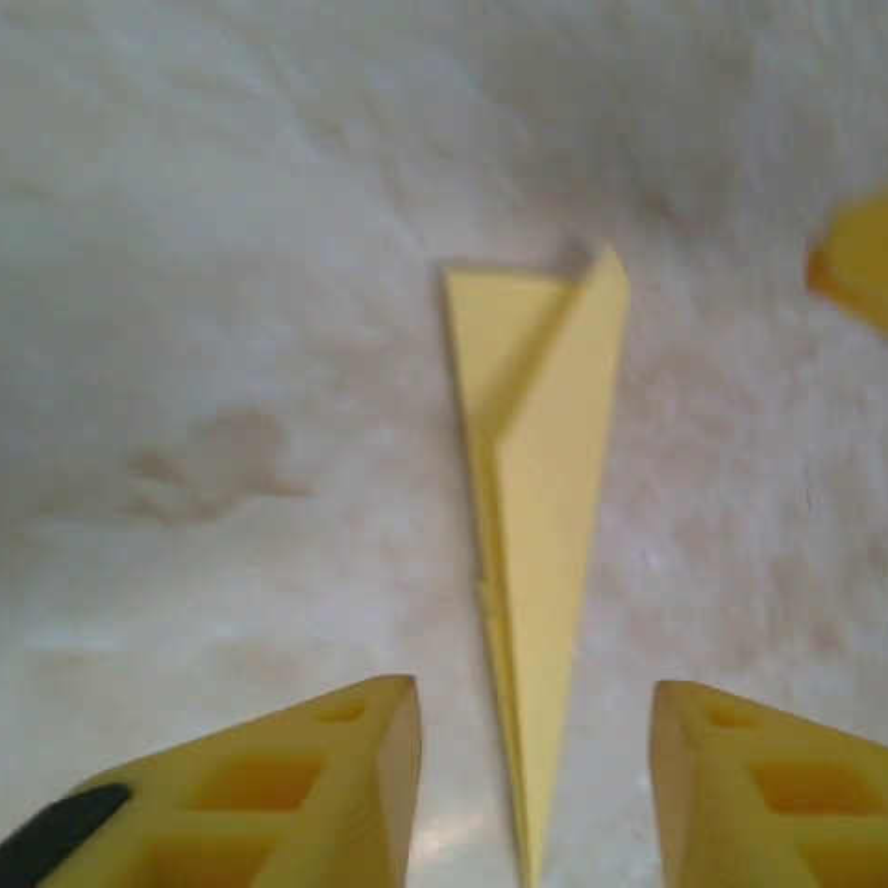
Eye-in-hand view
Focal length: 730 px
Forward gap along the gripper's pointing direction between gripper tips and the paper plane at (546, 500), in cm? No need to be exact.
The paper plane at (546, 500) is 13 cm ahead.
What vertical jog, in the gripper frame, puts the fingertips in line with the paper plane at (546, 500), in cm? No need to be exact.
It's 4 cm down in the gripper's frame.
